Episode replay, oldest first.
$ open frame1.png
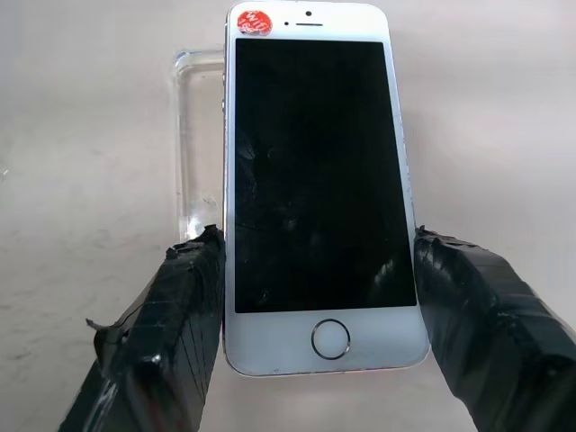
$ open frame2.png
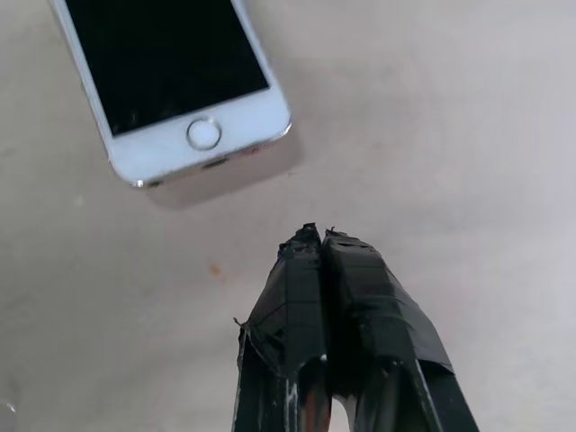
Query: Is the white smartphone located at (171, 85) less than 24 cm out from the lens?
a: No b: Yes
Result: b
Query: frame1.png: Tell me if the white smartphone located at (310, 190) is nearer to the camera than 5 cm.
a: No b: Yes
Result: a
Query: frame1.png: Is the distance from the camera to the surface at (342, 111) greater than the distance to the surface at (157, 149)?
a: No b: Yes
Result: a
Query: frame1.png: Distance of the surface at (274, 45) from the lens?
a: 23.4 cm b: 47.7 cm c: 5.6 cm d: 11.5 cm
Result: d
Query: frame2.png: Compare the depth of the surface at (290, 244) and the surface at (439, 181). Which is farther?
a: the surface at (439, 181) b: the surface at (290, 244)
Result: a
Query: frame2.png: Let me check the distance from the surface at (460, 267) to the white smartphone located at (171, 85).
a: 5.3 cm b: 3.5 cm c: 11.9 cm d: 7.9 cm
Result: c
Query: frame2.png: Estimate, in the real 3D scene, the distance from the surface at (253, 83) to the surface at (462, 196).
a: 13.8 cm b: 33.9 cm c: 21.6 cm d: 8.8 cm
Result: d
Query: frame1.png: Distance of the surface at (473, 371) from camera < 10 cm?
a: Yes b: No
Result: a
